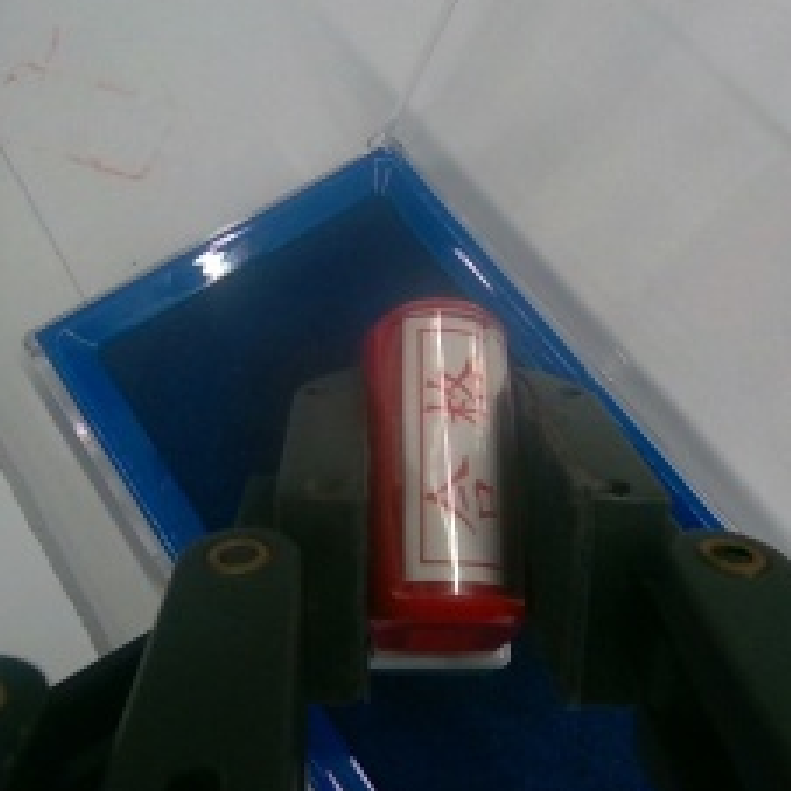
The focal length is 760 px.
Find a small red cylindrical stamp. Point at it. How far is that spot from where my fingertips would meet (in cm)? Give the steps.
Where the fingertips would meet: at (429, 439), depth ≈ 11.2 cm
Small red cylindrical stamp: at (446, 579), depth ≈ 8.4 cm
Ahead = object depth - fingertip depth = 8.4 - 11.2 = -2.8 cm
Right of the fingertips ≈ 0.0 cm
Down from the fingertips ≈ 1.4 cm
Straight-line distance = √(ahead² + right² + down²) = √((-2.8)² + 0.0² + 1.4²) = 3.1 cm
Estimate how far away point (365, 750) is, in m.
0.119
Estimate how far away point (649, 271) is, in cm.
17.5
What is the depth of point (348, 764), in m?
0.117
